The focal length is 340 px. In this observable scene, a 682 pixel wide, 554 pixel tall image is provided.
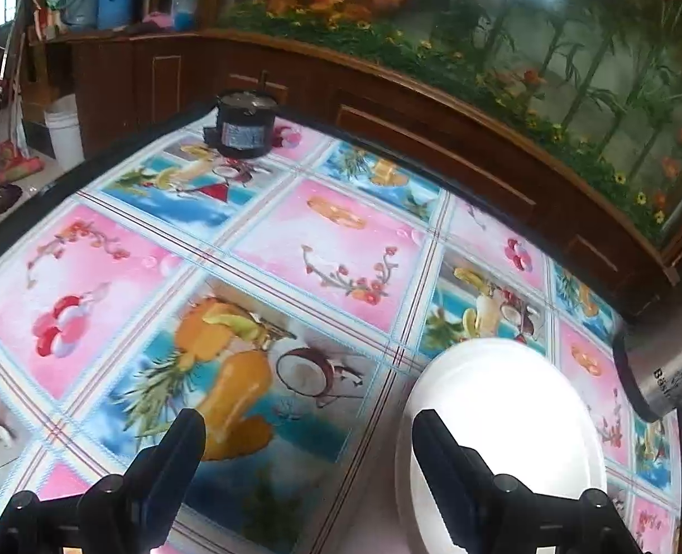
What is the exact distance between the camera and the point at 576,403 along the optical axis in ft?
0.54

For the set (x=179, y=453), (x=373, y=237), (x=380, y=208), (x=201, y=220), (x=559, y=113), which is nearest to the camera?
(x=179, y=453)

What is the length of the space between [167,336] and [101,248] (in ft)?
0.30

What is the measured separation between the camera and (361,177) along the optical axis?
0.34 m

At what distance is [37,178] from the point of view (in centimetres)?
119.6

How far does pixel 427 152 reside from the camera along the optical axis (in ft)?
3.21

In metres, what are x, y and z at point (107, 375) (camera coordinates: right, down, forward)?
(-0.125, 0.049, 0.148)

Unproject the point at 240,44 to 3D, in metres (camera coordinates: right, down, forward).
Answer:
(-0.297, -0.771, 0.901)

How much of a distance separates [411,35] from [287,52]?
37.3 centimetres

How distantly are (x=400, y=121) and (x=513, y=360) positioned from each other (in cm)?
93.1

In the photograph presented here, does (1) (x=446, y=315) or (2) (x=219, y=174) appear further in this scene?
(2) (x=219, y=174)

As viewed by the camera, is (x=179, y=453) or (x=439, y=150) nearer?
(x=179, y=453)

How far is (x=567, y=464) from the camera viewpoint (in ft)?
0.49

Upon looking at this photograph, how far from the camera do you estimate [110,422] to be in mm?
133

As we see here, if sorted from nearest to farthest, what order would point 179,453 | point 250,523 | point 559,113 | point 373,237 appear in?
point 179,453 < point 250,523 < point 373,237 < point 559,113

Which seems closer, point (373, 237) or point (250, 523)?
point (250, 523)

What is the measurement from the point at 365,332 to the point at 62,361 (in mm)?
187

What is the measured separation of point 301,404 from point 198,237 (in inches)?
5.46

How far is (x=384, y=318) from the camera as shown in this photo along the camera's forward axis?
23.0cm

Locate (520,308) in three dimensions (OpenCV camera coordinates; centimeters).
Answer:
(16.6, 2.4, 28.7)

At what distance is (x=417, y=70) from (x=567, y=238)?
70.0 cm

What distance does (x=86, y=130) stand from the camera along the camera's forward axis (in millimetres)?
1096

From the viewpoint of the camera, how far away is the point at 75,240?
0.649ft
